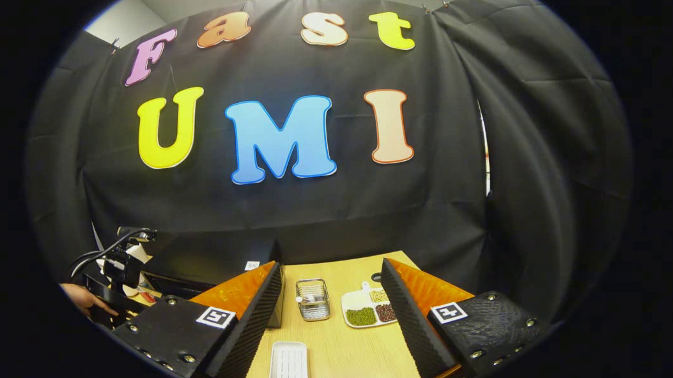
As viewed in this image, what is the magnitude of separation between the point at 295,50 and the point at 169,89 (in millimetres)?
486

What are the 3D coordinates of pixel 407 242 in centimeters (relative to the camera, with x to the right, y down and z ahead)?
(26.0, 22.2, 69.2)

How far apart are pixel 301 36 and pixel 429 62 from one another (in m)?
0.507

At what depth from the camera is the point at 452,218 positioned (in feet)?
2.255

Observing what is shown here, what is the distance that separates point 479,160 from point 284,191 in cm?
72.7

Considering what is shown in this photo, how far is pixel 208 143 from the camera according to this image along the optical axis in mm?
524

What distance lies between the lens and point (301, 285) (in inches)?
18.97

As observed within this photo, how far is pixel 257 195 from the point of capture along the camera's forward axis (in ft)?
1.898

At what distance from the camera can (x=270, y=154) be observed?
566mm

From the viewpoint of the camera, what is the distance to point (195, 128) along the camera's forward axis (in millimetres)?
506

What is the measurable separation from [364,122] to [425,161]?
264 millimetres

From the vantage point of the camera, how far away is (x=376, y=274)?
57.4 centimetres

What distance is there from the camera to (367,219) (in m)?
0.653

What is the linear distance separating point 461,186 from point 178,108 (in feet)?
3.474

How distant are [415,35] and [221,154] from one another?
0.936 meters

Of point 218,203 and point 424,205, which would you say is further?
point 424,205

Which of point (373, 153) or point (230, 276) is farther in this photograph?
point (373, 153)

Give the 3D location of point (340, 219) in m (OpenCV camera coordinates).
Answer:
(0.013, 0.111, 0.636)

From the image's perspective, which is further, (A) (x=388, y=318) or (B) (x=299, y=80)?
(B) (x=299, y=80)

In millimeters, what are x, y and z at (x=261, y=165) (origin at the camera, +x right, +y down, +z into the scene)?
(-220, -77, 568)

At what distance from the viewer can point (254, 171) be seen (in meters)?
0.565
